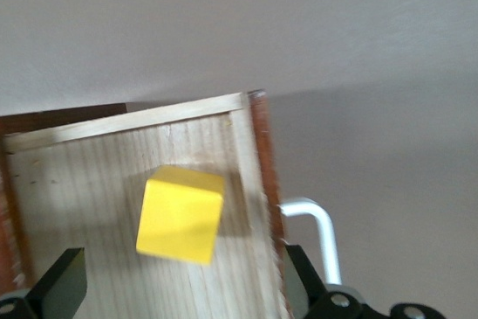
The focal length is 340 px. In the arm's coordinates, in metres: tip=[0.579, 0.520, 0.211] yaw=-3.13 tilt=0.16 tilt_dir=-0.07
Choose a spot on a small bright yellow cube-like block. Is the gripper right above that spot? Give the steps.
Small bright yellow cube-like block: pixel (183, 198)
Spot straight below the gripper: (195, 231)
Error right in the picture ≈ -0.007 m
Error up in the picture ≈ 0.019 m
Picture right, in the arm's axes = (cos(yaw), sin(yaw)) = (cos(-3.13), sin(-3.13)) = (-1.000, -0.012)
Picture up, in the arm's axes = (-sin(yaw), cos(yaw)) = (0.012, -1.000)
Move = error right × picture right + error up × picture up = -0.007 × (-1.000, -0.012) + 0.019 × (0.012, -1.000) = (0.007, -0.019) m
Goal = tip + move = (0.579, 0.520) + (0.007, -0.019) = (0.586, 0.501) m
Length of the move = √(0.007² + (-0.019)²) = 0.02025 m
Lined up (within 0.02 m)? 0.02025 ≥ 0.02, so no
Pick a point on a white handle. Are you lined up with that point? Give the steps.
White handle: pixel (303, 206)
Spot straight below the gripper: (195, 231)
Error right in the picture ≈ 0.065 m
Error up in the picture ≈ 0.001 m
Picture right, in the arm's axes = (cos(yaw), sin(yaw)) = (cos(-3.13), sin(-3.13)) = (-1.000, -0.012)
Picture up, in the arm's axes = (-sin(yaw), cos(yaw)) = (0.012, -1.000)
Move = error right × picture right + error up × picture up = 0.065 × (-1.000, -0.012) + 0.001 × (0.012, -1.000) = (-0.065, -0.002) m
Goal = tip + move = (0.579, 0.520) + (-0.065, -0.002) = (0.514, 0.518) m
Length of the move = √((-0.065)² + (-0.002)²) = 0.065 m
Lined up (within 0.02 m)? 0.065 ≥ 0.02, so no
